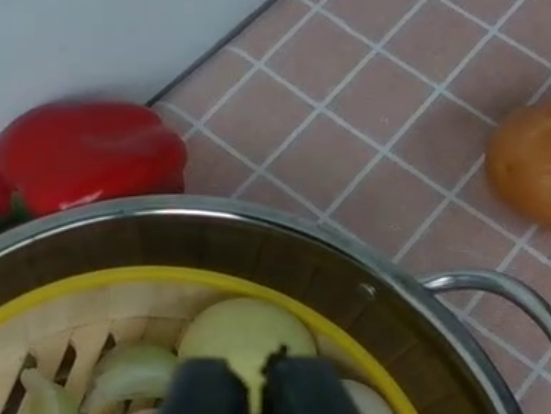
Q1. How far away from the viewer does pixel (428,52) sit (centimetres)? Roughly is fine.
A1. 64 centimetres

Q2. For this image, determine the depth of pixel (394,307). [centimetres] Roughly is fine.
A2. 50 centimetres

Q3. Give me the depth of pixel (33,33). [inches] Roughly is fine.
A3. 18 inches

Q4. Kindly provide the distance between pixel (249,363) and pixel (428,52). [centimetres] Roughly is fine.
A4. 23 centimetres

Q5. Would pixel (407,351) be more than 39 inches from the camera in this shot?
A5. no

